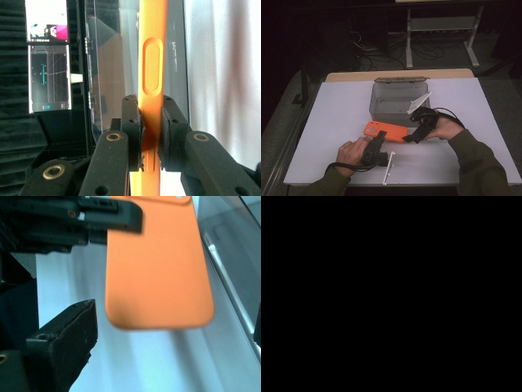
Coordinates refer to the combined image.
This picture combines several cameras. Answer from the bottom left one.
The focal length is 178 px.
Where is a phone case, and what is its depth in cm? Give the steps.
Location: (156, 269)
Edges: (107, 263), (205, 263)
Span in the image = 205 - 107 = 98 px
True span ≈ 6.9 cm
Depth = focal length * true span / span in the image = 178 * 6.9 / 98 = 12.5 cm
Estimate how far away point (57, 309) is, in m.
0.211
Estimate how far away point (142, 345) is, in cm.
18.5
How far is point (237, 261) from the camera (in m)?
0.204
